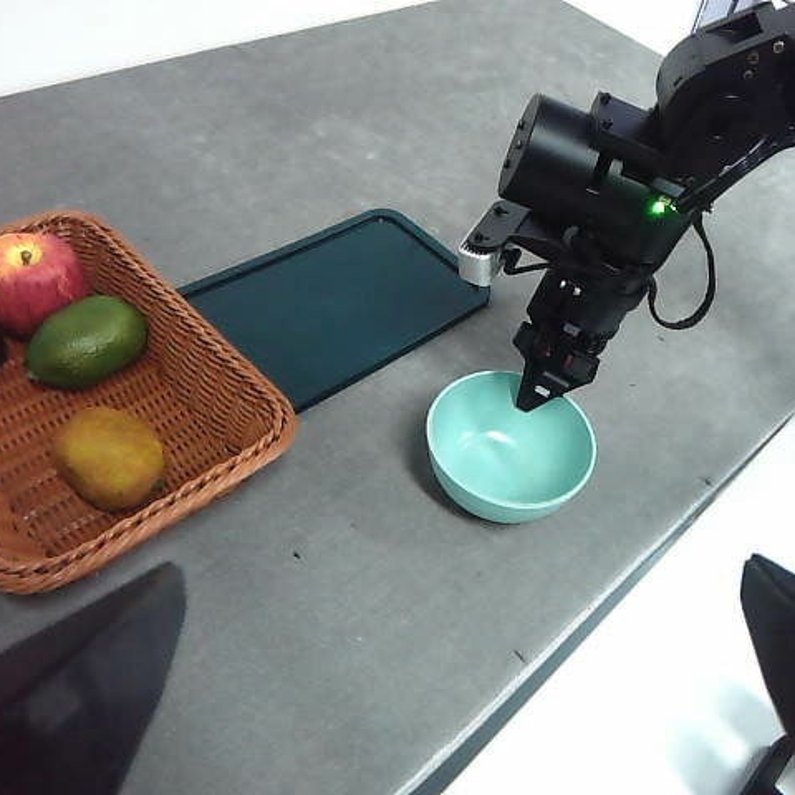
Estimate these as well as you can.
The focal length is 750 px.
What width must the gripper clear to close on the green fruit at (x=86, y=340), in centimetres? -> 5.6cm.
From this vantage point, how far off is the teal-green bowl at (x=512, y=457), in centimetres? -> 57.1cm.
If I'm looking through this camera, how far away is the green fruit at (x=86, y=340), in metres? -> 0.516m.
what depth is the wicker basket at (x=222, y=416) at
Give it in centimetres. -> 52.8cm.
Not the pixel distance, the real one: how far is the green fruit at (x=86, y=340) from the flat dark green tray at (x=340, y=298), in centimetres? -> 21.5cm.
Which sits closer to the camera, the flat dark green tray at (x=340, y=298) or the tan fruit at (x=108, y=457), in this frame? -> The tan fruit.
